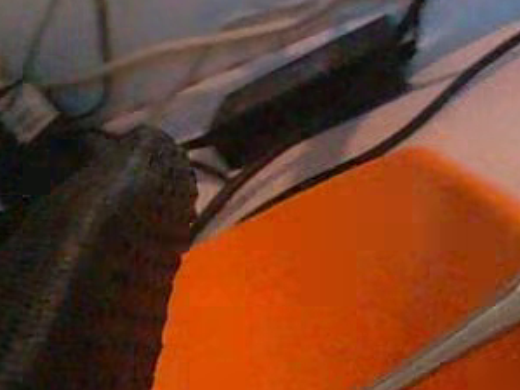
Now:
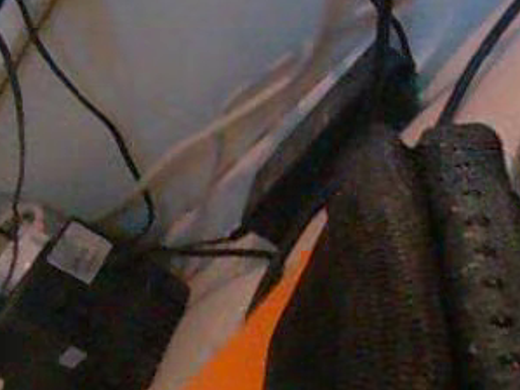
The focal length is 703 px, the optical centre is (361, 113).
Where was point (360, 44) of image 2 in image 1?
[371, 13]
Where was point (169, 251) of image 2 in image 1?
[107, 137]
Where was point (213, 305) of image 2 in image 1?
hidden
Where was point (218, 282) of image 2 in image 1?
hidden
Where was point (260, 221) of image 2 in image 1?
[222, 141]
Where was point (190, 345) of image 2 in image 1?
hidden
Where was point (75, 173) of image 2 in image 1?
[41, 34]
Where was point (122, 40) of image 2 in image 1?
out of view
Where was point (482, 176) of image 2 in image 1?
on the gripper
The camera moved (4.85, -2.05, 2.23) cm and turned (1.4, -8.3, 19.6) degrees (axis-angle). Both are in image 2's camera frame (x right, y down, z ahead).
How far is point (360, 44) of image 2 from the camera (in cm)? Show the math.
Same point in image 1: (371, 13)
Lens distortion: small
Corrected for the turn = (371, 13) rotated by (-1.4, 8.3, -19.6) degrees = (440, 14)
Parallax in x = 440 - 360 = 80 px
Pixels from centre = 440 - 361 = 79 px
Depth = (focal length × move right - pixels from centre × move ahead) / parallax = (703 × 4.85 - 79 × 2.23) / 80 = (3409.55 - 176.17) / 80 = 3233.38 / 80 = 40.4 cm
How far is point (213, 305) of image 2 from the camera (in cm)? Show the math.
Same point in image 1: hidden, so can't triangulate
Depth by eye ≈ 46.6 cm
